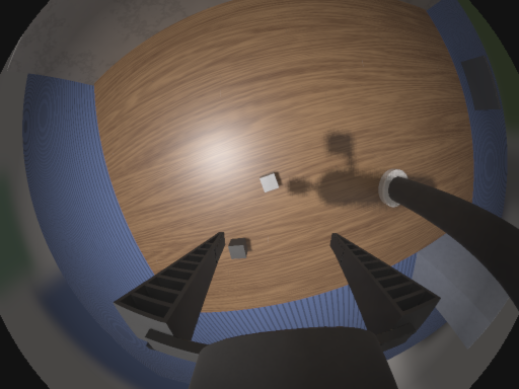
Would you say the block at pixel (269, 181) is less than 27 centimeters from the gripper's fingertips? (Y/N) Y
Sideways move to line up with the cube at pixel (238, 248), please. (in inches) 2.7 inches left
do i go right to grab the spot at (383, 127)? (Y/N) Y
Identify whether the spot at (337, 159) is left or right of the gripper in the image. right
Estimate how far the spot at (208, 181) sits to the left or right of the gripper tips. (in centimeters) 13.4 centimeters left
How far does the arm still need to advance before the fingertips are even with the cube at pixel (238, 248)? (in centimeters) 19.2 centimeters
